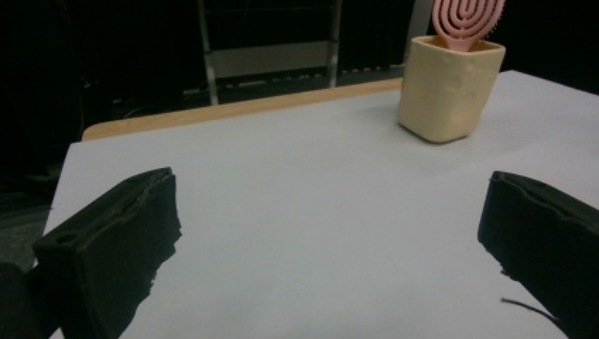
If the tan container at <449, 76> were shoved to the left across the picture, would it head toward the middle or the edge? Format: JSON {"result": "the middle"}
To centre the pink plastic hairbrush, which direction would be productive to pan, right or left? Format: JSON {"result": "right"}
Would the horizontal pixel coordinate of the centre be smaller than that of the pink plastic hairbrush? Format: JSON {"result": "yes"}
